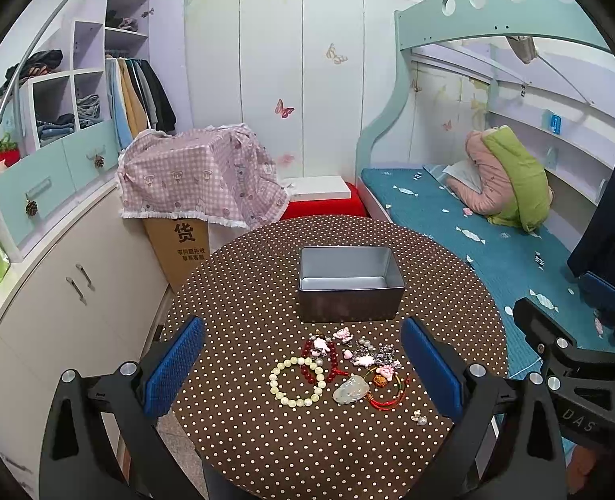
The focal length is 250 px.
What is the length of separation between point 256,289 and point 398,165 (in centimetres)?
164.0

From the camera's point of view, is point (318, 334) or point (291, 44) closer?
point (318, 334)

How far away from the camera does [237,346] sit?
1.027ft

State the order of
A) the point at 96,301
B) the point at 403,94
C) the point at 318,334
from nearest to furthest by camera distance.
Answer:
1. the point at 318,334
2. the point at 96,301
3. the point at 403,94

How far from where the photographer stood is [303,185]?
5.128 feet

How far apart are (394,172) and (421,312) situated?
1.50 metres

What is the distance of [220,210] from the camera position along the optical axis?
938 mm

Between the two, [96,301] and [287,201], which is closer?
[96,301]

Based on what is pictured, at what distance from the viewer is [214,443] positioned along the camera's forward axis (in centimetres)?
19.7

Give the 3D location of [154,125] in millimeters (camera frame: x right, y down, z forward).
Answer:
(-875, -717, 1067)

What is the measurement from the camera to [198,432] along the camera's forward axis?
20.6cm

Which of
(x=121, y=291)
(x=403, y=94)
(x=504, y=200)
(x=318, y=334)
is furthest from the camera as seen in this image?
(x=403, y=94)

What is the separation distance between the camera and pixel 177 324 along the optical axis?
1.104ft

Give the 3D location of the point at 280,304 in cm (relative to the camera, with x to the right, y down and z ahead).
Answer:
(-4.2, 8.5, 37.9)

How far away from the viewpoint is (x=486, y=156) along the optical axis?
1.05 m

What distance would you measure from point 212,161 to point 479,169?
1435 millimetres

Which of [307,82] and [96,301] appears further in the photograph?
[307,82]

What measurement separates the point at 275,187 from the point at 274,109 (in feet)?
1.79

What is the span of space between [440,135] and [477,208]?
0.74m

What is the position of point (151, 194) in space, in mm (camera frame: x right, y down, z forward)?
(-686, -245, 902)

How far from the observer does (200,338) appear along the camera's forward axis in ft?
0.34

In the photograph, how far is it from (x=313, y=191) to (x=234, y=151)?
1.760 feet

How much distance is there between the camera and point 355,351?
0.994ft
